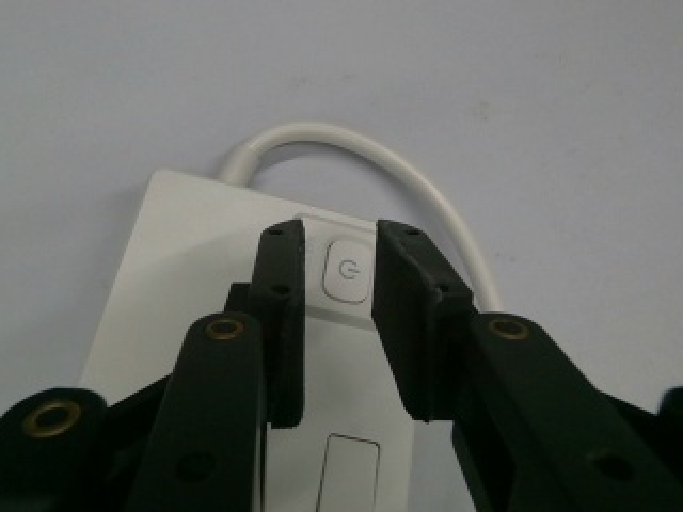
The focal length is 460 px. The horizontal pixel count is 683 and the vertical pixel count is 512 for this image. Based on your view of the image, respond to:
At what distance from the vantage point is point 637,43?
0.238 metres

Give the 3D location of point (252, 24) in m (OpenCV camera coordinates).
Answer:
(-0.036, -0.093, 0.183)

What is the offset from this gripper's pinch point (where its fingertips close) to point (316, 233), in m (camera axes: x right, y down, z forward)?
(-0.009, -0.008, 0.020)

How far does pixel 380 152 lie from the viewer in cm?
16.6

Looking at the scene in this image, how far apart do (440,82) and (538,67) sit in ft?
0.171

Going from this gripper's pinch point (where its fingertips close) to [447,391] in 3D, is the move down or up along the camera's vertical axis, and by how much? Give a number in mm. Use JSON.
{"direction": "down", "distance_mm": 21}

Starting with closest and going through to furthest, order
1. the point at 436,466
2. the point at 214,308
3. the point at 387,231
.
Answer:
the point at 387,231
the point at 214,308
the point at 436,466

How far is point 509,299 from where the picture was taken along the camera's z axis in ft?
0.564

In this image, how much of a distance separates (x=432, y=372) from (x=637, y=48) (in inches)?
9.33

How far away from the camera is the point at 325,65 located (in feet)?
0.609

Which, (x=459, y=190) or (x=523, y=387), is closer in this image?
(x=523, y=387)

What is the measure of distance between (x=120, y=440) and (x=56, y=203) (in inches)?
4.21

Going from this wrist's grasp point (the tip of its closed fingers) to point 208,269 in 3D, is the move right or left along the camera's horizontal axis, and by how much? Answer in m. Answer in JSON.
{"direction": "left", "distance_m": 0.037}

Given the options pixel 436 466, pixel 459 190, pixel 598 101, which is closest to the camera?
pixel 436 466

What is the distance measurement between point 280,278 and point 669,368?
0.168 metres

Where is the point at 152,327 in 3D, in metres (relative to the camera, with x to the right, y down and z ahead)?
(-0.048, 0.018, 0.114)

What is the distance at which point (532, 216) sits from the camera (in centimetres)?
18.6

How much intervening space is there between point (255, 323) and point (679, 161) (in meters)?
0.224

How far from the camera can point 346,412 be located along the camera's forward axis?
119 millimetres

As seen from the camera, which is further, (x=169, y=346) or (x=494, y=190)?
(x=494, y=190)

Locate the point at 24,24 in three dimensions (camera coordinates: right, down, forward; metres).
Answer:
(-0.114, -0.084, 0.158)

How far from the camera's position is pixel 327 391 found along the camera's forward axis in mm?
120

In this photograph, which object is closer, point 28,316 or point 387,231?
point 387,231

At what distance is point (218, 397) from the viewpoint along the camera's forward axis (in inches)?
2.36

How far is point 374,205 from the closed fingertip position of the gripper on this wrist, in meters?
0.062

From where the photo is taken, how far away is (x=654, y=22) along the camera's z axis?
24.7 cm
